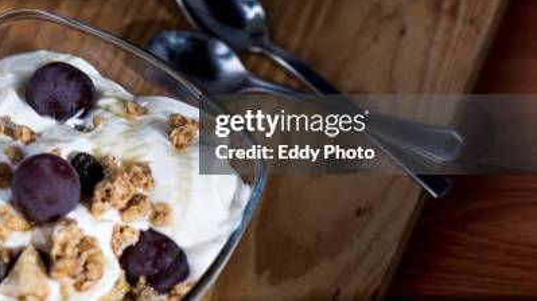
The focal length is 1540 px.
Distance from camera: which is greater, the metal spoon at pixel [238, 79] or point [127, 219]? the metal spoon at pixel [238, 79]
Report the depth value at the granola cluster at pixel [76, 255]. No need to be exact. 467 mm
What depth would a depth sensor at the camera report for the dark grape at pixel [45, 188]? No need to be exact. 467 mm
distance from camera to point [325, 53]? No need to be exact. 587 mm
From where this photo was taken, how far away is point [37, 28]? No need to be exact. 535 mm
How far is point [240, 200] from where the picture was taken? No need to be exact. 496 mm
